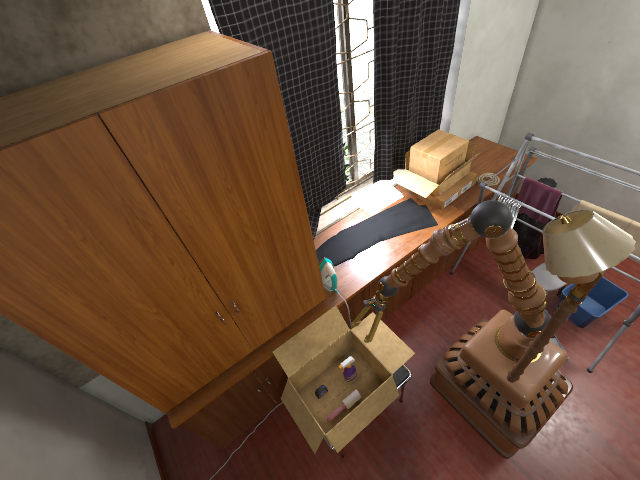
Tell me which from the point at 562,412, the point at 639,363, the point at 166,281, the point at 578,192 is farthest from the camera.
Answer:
the point at 578,192

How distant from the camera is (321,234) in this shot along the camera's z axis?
7.389 feet

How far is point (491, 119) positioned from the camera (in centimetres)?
283.8

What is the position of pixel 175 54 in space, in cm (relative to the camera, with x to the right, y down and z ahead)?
(-47.0, -60.4, 104.3)

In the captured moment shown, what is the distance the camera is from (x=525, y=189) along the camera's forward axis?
2.213m

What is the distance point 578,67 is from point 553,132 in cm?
51.1

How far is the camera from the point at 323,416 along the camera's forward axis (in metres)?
1.768

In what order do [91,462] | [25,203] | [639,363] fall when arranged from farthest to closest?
[639,363] → [91,462] → [25,203]

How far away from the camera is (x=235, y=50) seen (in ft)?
3.213

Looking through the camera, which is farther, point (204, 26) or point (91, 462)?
point (91, 462)

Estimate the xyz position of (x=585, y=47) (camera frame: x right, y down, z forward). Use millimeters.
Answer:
(1871, -1356, 2258)

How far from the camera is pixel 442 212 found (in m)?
2.238

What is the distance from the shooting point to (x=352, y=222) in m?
2.292

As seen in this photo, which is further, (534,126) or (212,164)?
(534,126)

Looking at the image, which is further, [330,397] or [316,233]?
[316,233]

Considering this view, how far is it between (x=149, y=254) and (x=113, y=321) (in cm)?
28.2

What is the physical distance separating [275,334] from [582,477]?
6.165 ft

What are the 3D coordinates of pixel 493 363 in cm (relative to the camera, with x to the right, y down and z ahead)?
(85.4, 60.8, 157.7)

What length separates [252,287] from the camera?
56.10 inches

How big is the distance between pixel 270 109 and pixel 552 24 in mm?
2555

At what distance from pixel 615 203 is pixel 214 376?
3247mm

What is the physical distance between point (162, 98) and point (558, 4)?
2841 millimetres

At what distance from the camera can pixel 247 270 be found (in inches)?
53.09
